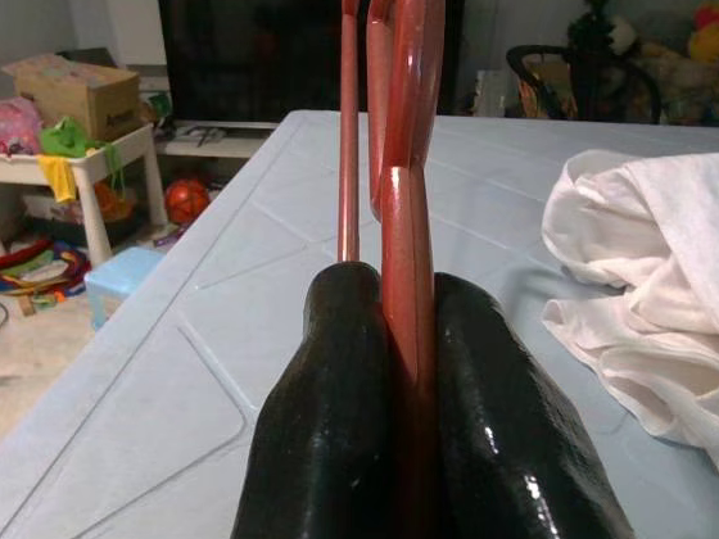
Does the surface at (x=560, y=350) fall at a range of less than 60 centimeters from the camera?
yes
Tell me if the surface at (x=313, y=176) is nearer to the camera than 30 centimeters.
no
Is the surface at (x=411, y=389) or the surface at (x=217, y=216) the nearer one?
the surface at (x=411, y=389)
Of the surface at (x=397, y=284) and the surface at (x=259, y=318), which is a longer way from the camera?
the surface at (x=259, y=318)
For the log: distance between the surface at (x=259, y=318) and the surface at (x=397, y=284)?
23.2 centimeters
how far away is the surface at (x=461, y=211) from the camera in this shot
45.8 centimeters
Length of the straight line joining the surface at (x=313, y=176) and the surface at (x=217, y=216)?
13.3 centimeters
